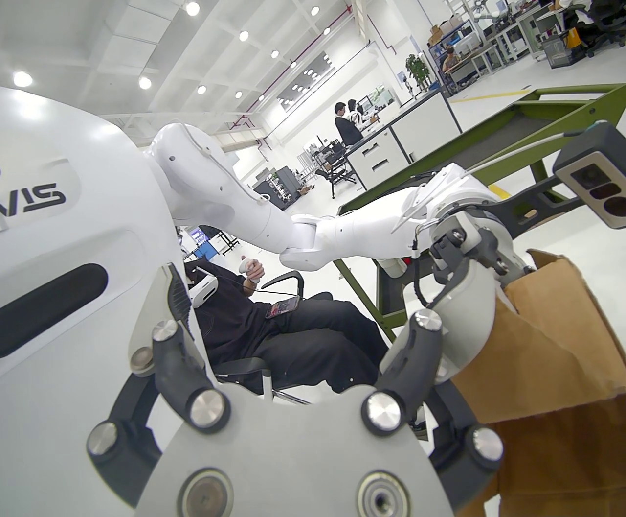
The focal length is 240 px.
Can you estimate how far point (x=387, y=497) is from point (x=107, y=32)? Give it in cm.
515.9 centimeters
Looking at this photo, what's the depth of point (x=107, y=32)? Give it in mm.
3046 millimeters
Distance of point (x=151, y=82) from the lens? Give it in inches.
161.0 inches
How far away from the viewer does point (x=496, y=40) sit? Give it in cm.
353.5 centimeters
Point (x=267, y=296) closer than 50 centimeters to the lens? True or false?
false
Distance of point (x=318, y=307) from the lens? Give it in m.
0.884 meters
